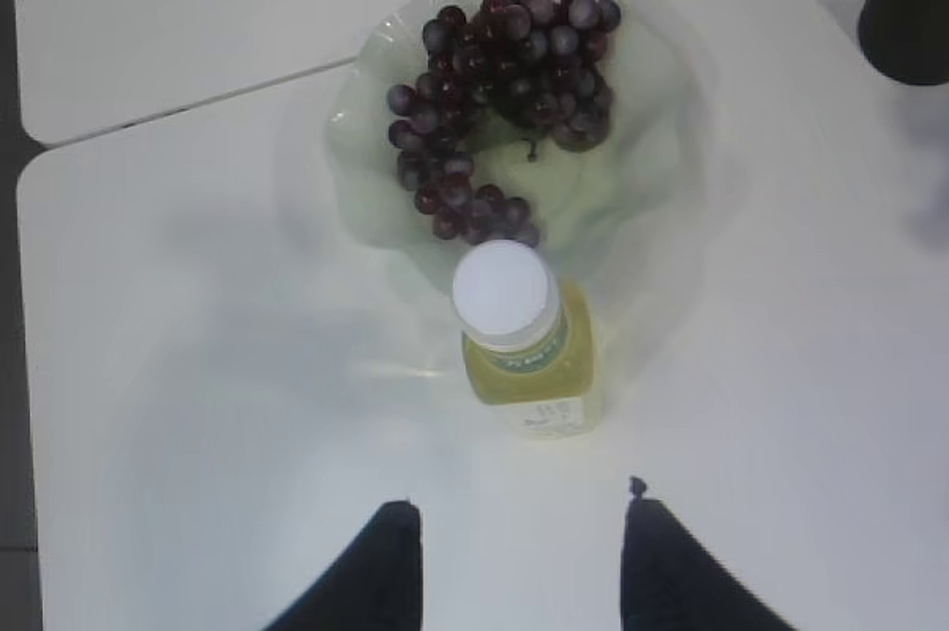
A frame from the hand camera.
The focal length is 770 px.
In the gripper's forward direction, the gap from the tips to the bottle at (x=520, y=341) measures 17.6 centimeters.
